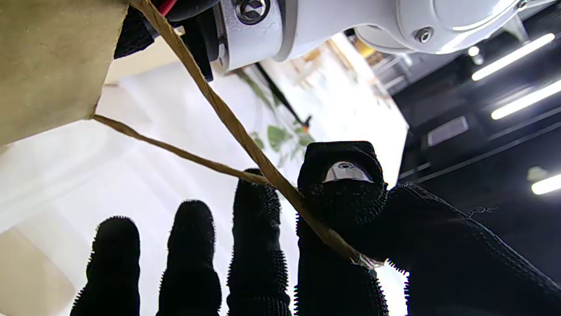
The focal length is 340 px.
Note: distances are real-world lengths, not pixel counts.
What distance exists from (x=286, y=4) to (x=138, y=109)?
2.021ft

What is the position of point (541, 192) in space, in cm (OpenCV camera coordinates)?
(181.2, 24.0, 239.1)

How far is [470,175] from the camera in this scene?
2.825 meters

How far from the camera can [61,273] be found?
428mm

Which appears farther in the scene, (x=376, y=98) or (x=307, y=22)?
(x=376, y=98)

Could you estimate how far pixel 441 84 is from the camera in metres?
2.757

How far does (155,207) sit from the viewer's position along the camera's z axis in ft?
1.871

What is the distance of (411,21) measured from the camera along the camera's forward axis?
118 mm

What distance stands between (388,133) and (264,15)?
5.991 feet

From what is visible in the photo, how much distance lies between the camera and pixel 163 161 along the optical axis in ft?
2.067

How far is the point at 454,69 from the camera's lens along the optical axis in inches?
106.53

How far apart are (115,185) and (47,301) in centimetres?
19.4

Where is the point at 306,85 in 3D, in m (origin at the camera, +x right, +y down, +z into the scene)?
(0.108, -0.312, 1.457)

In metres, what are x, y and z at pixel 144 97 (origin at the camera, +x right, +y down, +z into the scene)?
(-0.280, -0.125, 0.679)

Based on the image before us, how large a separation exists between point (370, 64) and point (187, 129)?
170.7 cm

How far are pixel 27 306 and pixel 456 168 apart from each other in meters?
3.111

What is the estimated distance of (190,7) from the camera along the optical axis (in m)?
0.101

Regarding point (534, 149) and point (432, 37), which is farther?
point (534, 149)

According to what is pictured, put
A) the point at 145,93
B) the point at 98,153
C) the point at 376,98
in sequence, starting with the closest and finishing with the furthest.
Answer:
the point at 98,153 < the point at 145,93 < the point at 376,98

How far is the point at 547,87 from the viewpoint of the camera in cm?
256.2

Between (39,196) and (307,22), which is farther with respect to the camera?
(39,196)

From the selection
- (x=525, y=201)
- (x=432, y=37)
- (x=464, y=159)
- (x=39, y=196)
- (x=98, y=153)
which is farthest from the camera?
(x=464, y=159)

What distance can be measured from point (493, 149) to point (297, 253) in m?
2.645
